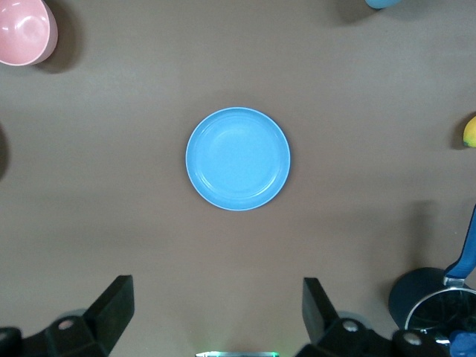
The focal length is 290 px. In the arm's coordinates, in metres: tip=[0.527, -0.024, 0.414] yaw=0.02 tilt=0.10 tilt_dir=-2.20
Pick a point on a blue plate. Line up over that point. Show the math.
Blue plate: at (236, 156)
Spot straight below the gripper: (244, 168)
Gap right in the image ≈ -0.015 m
Gap up in the image ≈ 0.024 m
Image right, in the arm's axes = (cos(yaw), sin(yaw)) = (cos(0.02), sin(0.02)) = (1.000, 0.020)
Image up, in the arm's axes = (-sin(yaw), cos(yaw)) = (-0.020, 1.000)
Move = gap right · image right + gap up · image up = -0.015 · (1.000, 0.020) + 0.024 · (-0.020, 1.000) = (-0.015, 0.024) m
Target = tip + move = (0.527, -0.024) + (-0.015, 0.024) = (0.512, 0.000) m
Distance to move = √((-0.015)² + 0.024²) = 0.028 m
Lined up before moving (within 0.02 m)? 0.028 ≥ 0.02, so no
